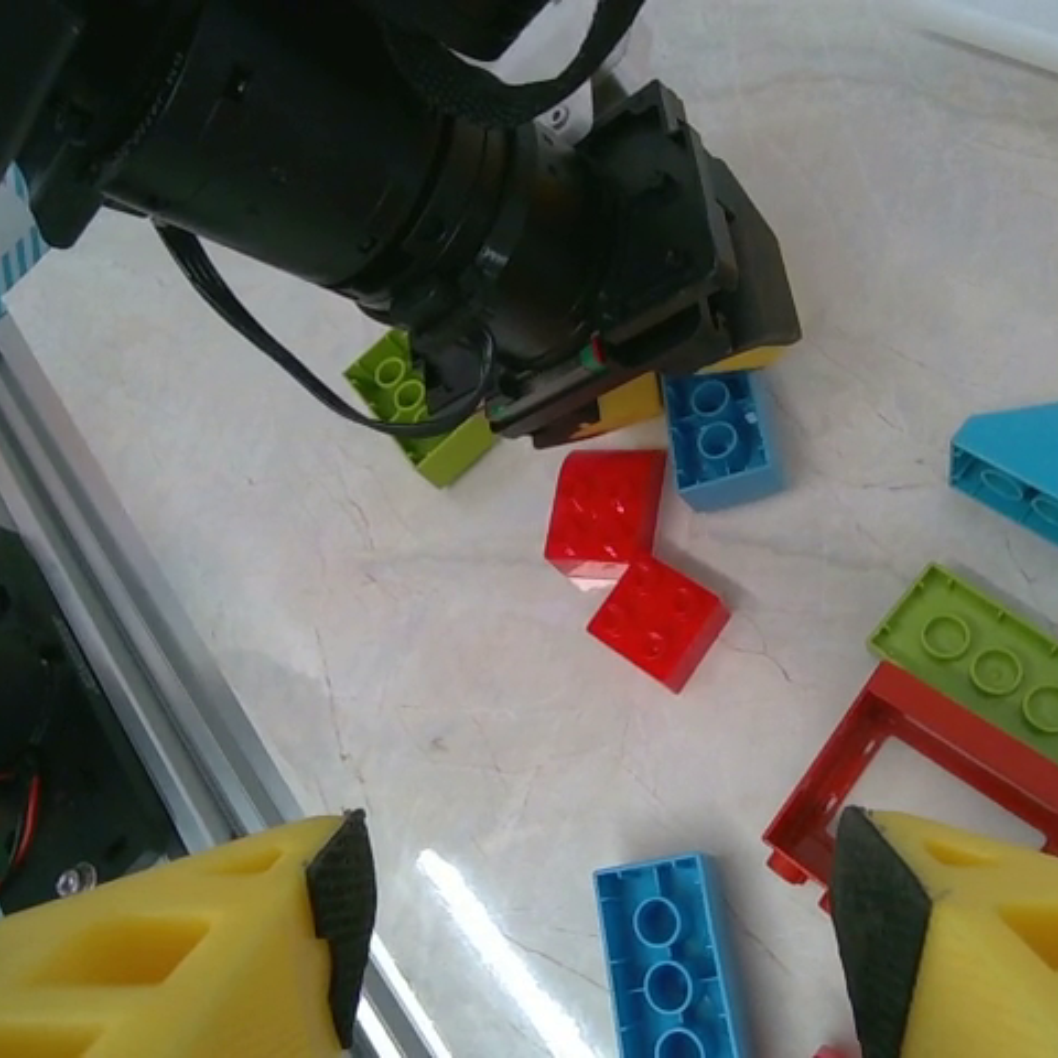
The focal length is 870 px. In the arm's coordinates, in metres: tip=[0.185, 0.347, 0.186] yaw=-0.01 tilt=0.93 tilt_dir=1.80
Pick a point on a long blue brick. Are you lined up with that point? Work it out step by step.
Long blue brick: at (668, 959)
Spot straight below the gripper: (794, 903)
Gap right in the picture ≈ -0.032 m
Gap up in the picture ≈ -0.013 m
Picture right, in the arm's axes = (cos(yaw), sin(yaw)) = (cos(-0.01), sin(-0.01)) = (1.000, -0.010)
Picture up, in the arm's axes = (-sin(yaw), cos(yaw)) = (0.010, 1.000)
Move = gap right × picture right + gap up × picture up = -0.032 × (1.000, -0.010) + (-0.013) × (0.010, 1.000) = (-0.032, -0.013) m
Goal = tip + move = (0.185, 0.347) + (-0.032, -0.013) = (0.153, 0.334) m
Length of the move = √((-0.032)² + (-0.013)²) = 0.035 m
Lined up (within 0.02 m)? 0.035 ≥ 0.02, so no
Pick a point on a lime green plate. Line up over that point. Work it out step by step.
Lime green plate: at (1006, 668)
Spot straight below the gripper: (794, 903)
Gap right in the picture ≈ 0.065 m
Gap up in the picture ≈ 0.059 m
Picture right, in the arm's axes = (cos(yaw), sin(yaw)) = (cos(-0.01), sin(-0.01)) = (1.000, -0.010)
Picture up, in the arm's axes = (-sin(yaw), cos(yaw)) = (0.010, 1.000)
Move = gap right × picture right + gap up × picture up = 0.065 × (1.000, -0.010) + 0.059 × (0.010, 1.000) = (0.066, 0.058) m
Goal = tip + move = (0.185, 0.347) + (0.066, 0.058) = (0.251, 0.405) m
Length of the move = √(0.066² + 0.058²) = 0.088 m
Lined up already (within 0.02 m)? 0.088 ≥ 0.02, so no
